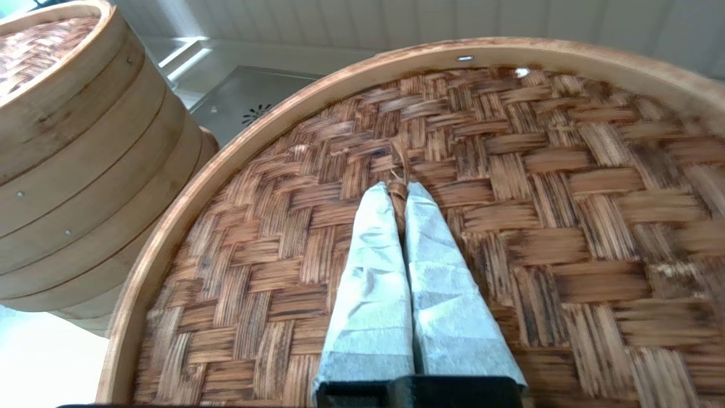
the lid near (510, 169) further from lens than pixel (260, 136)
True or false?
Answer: false
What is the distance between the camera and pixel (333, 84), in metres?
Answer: Depth: 0.228 metres.
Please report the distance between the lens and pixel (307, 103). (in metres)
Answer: It's about 0.230 metres away.
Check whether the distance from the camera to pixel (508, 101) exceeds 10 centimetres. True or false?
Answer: true
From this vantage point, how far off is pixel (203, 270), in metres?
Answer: About 0.181 metres.
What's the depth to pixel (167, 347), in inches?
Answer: Close to 6.3 inches.
